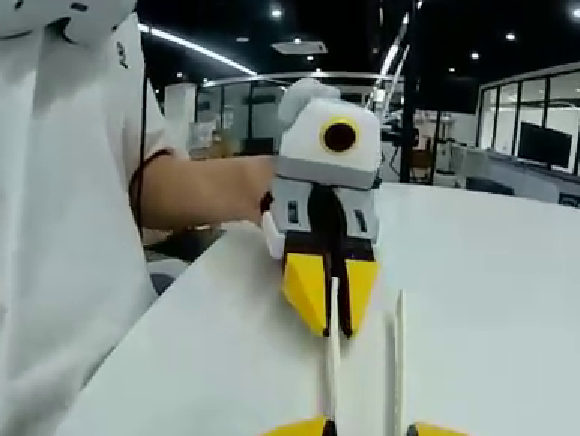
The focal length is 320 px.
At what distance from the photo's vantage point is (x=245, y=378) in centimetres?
14.5

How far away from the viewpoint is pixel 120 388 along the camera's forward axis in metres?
0.136

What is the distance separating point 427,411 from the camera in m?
0.112

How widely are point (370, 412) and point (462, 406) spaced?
4.5 centimetres

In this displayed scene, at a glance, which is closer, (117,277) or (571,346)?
(571,346)

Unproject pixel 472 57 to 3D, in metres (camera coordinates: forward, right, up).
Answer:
(4.046, 2.683, 2.782)

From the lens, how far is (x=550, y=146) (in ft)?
6.883

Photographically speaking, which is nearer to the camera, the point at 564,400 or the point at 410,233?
the point at 564,400

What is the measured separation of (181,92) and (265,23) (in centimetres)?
241.4

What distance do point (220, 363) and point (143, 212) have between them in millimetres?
263

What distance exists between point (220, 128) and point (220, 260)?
19.596 ft

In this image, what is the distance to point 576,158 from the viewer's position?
292.6 cm

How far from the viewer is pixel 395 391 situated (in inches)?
4.99

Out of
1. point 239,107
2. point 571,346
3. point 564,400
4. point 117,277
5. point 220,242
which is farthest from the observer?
point 239,107

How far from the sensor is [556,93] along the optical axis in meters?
3.263

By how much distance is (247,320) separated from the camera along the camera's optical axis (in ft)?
0.640

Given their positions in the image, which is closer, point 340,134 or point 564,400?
point 564,400

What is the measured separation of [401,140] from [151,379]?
962mm

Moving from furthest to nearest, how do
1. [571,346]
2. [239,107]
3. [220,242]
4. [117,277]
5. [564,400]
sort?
[239,107], [220,242], [117,277], [571,346], [564,400]

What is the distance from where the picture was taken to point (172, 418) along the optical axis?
0.119m

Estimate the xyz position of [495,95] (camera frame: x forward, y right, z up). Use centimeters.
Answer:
(474.7, 361.1, 254.1)

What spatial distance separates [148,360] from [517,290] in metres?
0.283

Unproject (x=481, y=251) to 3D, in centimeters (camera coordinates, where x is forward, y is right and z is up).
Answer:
(29.6, 20.6, -3.1)
